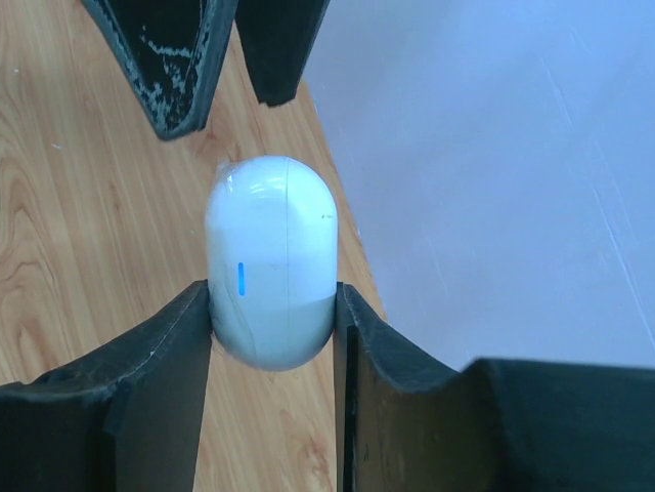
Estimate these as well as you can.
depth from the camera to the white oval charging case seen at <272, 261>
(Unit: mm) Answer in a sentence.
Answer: I'd estimate 122 millimetres.
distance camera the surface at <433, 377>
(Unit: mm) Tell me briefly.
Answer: About 73 millimetres.
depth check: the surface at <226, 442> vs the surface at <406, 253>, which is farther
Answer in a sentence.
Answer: The surface at <406, 253> is the farther one.
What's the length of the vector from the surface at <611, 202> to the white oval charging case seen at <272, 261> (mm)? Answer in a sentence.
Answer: That's roughly 318 millimetres.
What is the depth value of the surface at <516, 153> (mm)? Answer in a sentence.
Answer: The camera is 384 millimetres from the surface at <516, 153>.
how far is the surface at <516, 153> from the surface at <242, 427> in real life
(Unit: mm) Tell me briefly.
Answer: roughly 325 millimetres
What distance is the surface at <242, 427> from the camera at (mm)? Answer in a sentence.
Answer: The camera is 362 millimetres from the surface at <242, 427>.
